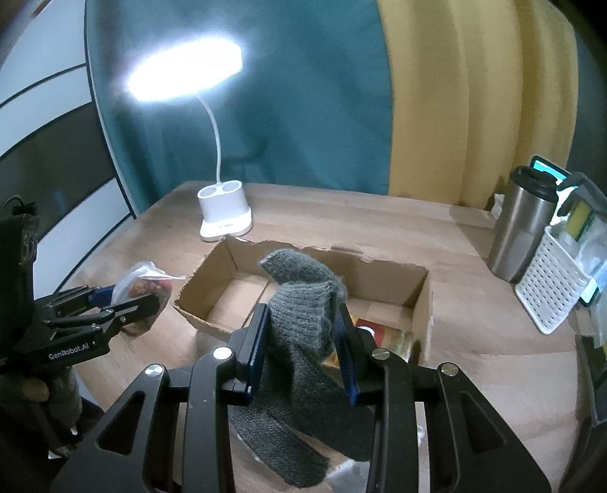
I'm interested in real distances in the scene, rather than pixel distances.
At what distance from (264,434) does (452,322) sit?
253 mm

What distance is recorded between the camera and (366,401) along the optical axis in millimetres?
63

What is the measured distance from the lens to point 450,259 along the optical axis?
1.039 ft

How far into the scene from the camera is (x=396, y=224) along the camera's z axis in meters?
0.405

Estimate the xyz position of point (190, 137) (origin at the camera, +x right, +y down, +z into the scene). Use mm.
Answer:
(-302, -300, 529)

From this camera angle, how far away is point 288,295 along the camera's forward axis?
0.395 ft

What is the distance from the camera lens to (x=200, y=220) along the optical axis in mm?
475

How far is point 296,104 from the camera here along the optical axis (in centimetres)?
40.3

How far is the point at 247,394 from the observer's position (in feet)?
0.209

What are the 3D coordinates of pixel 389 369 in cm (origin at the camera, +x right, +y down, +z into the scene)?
(2.9, 4.1, 6.6)

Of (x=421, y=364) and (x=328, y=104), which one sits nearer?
(x=421, y=364)

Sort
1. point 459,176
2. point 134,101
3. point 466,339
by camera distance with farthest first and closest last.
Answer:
point 134,101
point 459,176
point 466,339

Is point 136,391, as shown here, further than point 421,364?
No

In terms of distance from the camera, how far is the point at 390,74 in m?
0.302

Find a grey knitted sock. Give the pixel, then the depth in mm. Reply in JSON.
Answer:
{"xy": [304, 303], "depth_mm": 111}

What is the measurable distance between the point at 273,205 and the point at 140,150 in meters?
0.442

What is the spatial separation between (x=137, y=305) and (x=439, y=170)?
519 millimetres

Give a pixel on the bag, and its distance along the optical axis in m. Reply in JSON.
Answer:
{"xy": [146, 281], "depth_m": 0.164}

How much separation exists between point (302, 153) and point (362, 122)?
151 mm

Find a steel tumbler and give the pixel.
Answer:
(526, 228)
